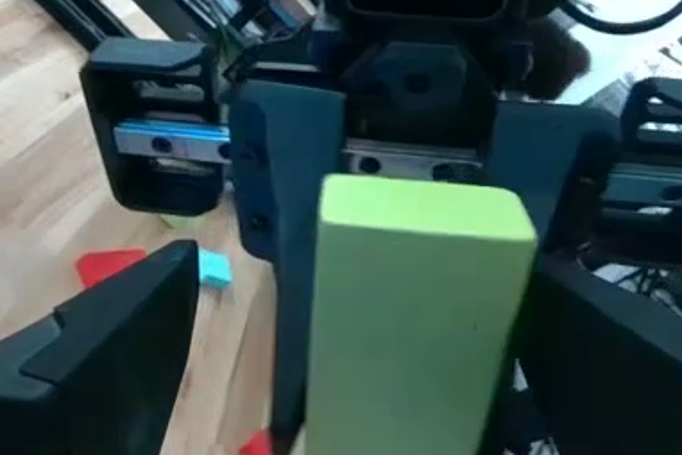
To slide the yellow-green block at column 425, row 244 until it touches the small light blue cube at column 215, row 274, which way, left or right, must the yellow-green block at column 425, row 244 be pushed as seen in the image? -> left
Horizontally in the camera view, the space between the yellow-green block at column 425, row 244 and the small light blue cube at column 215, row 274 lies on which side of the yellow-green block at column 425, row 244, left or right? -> left
